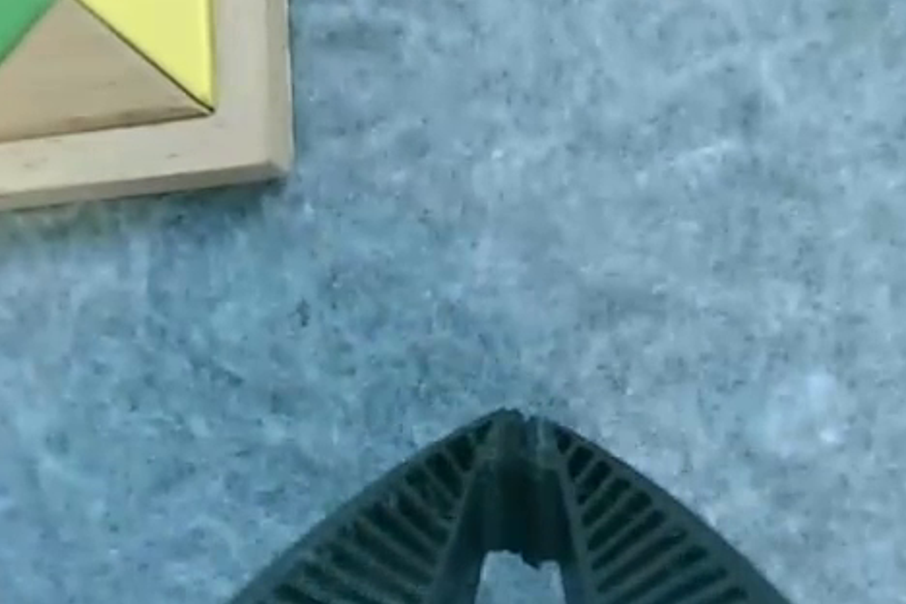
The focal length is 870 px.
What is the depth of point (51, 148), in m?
0.144
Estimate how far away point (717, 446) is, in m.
0.134
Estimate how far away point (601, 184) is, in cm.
14.2
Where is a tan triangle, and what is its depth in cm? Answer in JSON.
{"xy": [74, 78], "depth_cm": 14.5}
